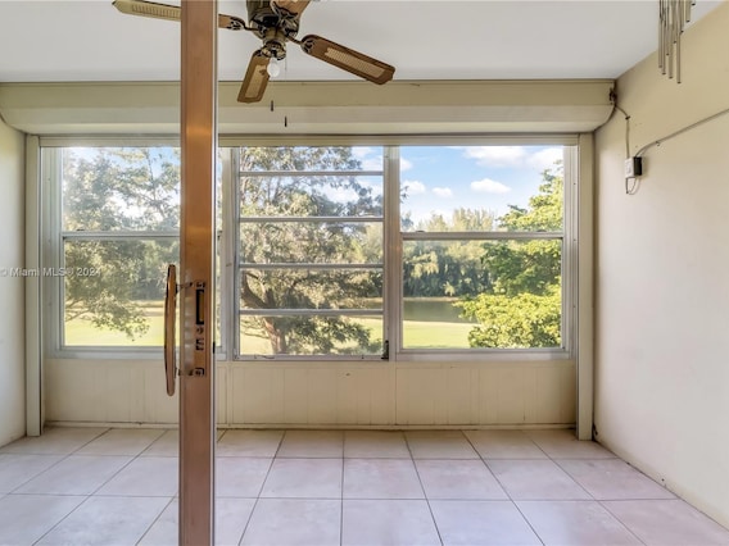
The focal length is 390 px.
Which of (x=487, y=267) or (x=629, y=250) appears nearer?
(x=629, y=250)

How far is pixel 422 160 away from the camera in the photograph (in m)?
3.07

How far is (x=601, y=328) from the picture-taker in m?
2.89

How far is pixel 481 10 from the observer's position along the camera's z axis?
1986 mm

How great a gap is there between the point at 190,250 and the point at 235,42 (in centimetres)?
172

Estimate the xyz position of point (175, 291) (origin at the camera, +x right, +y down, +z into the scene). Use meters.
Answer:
(-0.53, 0.05, 1.05)

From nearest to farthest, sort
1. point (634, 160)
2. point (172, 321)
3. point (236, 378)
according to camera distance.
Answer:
point (172, 321), point (634, 160), point (236, 378)

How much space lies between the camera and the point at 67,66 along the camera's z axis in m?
2.40

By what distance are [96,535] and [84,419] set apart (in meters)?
1.42

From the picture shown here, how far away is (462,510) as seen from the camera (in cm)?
201

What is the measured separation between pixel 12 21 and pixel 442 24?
2261 millimetres

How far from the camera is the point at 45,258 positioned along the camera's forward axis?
2.73 meters

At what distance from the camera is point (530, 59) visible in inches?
96.8

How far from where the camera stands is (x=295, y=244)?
303 cm

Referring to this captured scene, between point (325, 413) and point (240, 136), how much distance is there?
2216mm

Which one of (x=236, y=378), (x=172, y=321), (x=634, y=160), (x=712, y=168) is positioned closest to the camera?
(x=172, y=321)

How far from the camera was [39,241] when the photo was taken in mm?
2714

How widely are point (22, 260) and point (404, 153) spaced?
2.93 meters

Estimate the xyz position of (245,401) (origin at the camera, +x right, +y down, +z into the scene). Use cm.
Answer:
(-93, 100, 296)

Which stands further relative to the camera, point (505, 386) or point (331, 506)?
point (505, 386)

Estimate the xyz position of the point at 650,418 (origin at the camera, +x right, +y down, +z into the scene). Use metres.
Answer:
(1.70, 0.87, 2.39)

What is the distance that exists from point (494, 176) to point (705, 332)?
1647 mm
